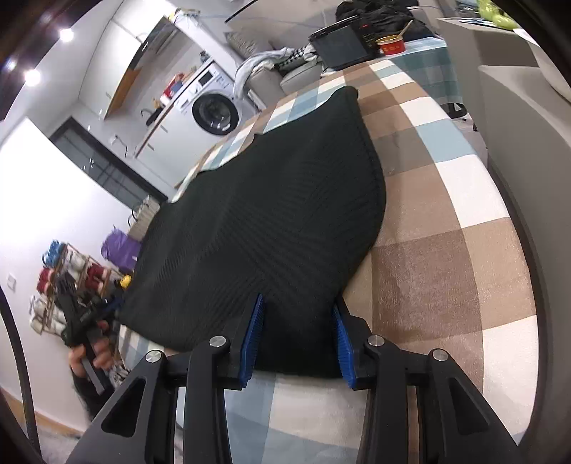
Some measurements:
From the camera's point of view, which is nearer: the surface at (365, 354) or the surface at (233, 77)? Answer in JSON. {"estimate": "surface at (365, 354)"}
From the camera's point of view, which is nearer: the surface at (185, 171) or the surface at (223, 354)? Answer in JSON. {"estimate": "surface at (223, 354)"}
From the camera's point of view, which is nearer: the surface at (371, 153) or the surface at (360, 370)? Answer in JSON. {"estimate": "surface at (360, 370)"}
